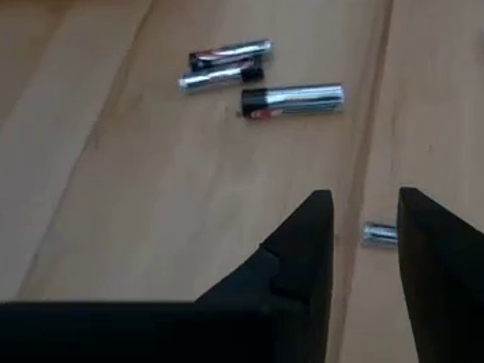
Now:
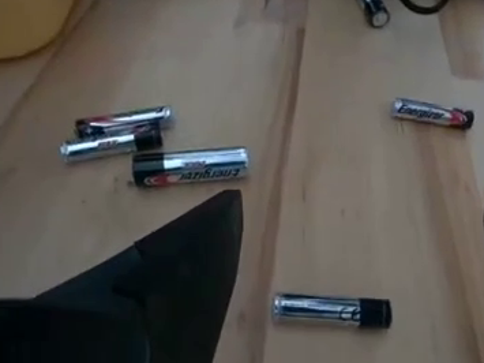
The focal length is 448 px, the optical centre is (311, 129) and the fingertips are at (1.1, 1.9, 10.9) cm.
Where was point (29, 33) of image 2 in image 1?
out of view
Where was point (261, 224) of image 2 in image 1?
[352, 157]
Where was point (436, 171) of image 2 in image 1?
out of view
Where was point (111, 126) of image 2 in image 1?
[219, 59]
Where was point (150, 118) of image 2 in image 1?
[253, 50]
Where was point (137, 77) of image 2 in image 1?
[237, 1]
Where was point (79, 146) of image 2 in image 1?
[194, 79]
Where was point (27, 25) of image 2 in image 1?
out of view
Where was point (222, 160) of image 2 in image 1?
[320, 96]
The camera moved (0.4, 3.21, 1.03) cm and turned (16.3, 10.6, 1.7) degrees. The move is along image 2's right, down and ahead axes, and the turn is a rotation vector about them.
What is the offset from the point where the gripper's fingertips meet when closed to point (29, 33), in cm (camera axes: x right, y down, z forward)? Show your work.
Match in image 1: out of view, so can't triangulate
Estimated depth ≈ 23.2 cm
Right of the camera ≈ -14.8 cm
Down from the camera ≈ -5.0 cm
Offset = (right, down, depth) − fingertips = (-14.8, -5.0, 23.2) − (1.1, 1.9, 10.9) = (-15.9, -6.9, 12.3) cm
Between the fingers? no
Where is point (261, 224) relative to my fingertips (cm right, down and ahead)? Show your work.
Match in image 1: (352, 157)
Lens distortion: small
Corrected for the turn = (352, 157) rotated by (-16.3, -10.6, -1.7) degrees = (271, 291)
Parallax in y = 291 − 224 = 67 px
Pixels from centre = 291 − 129 = 162 px
Depth = (focal length × move down − pixels from centre × move ahead) / parallax = (448 × 3.21 − 162 × 1.03) / 67 = (1438.08 − 166.86) / 67 = 1271.22 / 67 = 19.0 cm
Right of the camera = (x − centre x) × depth / focal length = (261 − 311) × 19.0 / 448 = -2.1 cm
Down from the camera = (y − centre y) × depth / focal length = (224 − 129) × 19.0 / 448 = 4.0 cm
Offset = (right, down, depth) − fingertips = (-2.1, 4.0, 19.0) − (1.1, 1.9, 10.9) = (-3.2, 2.1, 8.1) cm
Between the fingers? no
